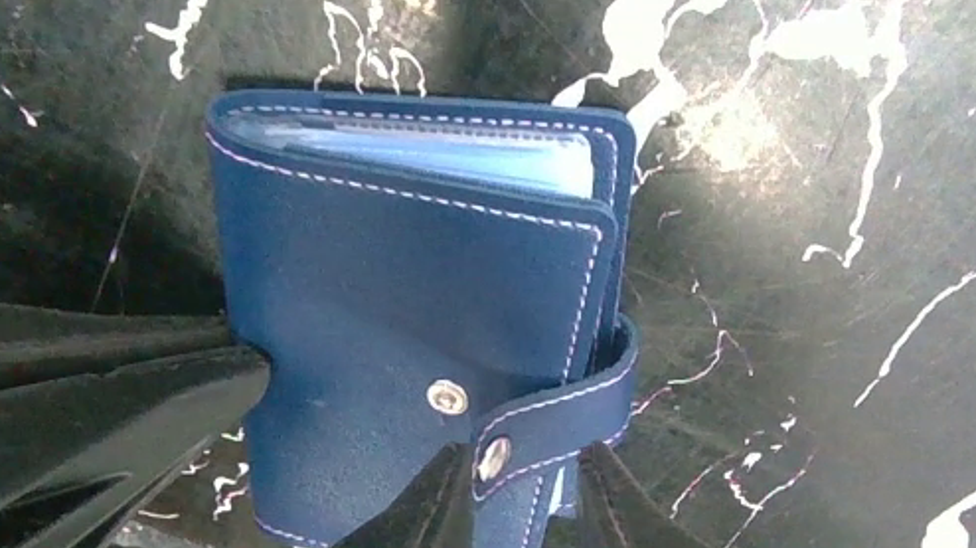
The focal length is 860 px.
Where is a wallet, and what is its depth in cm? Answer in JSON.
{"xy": [423, 212], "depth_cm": 15.2}
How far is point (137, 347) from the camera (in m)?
0.166
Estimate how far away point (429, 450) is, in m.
0.186
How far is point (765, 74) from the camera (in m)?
0.153
